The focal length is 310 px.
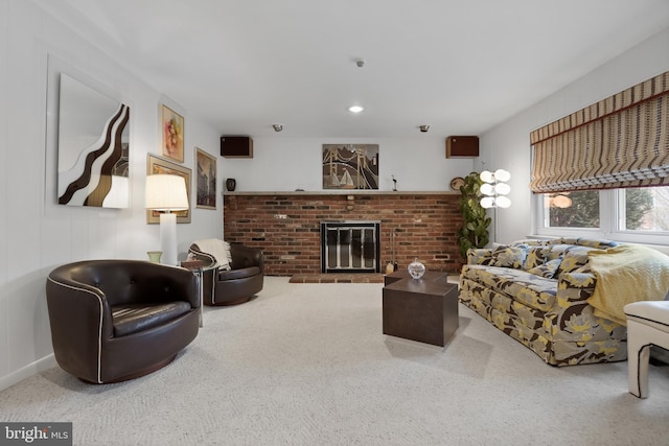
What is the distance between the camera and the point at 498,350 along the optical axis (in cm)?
241

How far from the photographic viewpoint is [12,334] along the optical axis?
1.93m

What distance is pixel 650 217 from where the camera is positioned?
2.71m

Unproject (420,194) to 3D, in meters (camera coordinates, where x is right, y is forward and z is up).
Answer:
(1.53, 5.54, 0.50)

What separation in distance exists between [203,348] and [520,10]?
11.1 feet

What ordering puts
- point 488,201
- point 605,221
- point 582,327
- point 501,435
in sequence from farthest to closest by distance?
point 488,201, point 605,221, point 582,327, point 501,435

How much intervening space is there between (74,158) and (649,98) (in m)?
4.49

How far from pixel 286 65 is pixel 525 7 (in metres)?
1.92

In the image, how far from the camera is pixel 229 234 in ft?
18.2

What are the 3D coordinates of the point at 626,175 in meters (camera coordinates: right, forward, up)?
(2.54, 2.71, 0.41)

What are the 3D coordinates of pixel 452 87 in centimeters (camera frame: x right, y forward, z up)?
(129, 343, 149)

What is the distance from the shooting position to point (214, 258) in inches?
138

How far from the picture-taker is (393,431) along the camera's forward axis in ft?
4.87

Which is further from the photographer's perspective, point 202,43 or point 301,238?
point 301,238

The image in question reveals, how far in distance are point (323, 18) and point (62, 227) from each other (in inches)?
95.0

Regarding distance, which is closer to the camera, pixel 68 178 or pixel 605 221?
pixel 68 178

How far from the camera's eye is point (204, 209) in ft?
15.5

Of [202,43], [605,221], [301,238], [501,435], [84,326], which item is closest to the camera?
[501,435]

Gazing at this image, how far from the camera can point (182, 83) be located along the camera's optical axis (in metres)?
3.26

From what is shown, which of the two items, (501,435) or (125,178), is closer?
(501,435)

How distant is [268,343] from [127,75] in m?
2.79

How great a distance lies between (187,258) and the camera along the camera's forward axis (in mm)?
3875

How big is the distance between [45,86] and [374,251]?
457 cm
